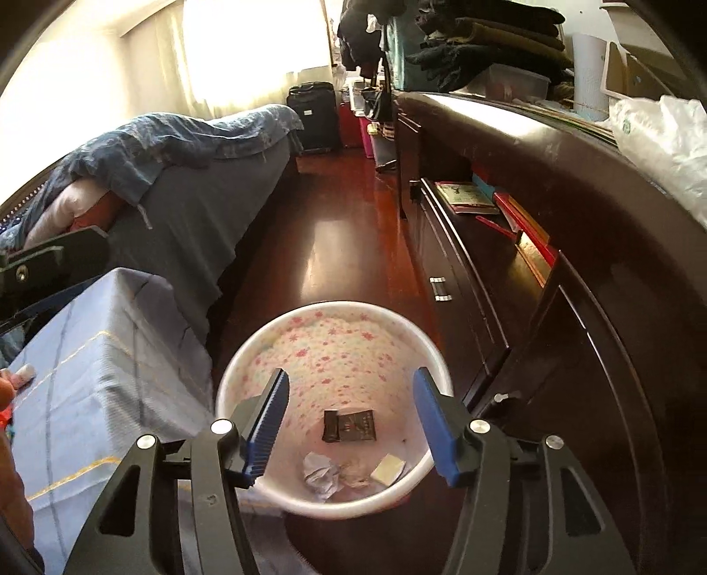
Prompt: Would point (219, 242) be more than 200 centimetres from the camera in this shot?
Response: No.

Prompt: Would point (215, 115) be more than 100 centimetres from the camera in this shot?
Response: Yes.

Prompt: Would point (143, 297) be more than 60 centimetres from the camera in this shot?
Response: No.

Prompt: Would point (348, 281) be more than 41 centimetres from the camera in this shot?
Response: Yes.

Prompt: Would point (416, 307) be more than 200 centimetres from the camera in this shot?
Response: No.

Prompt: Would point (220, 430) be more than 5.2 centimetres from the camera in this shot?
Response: Yes.

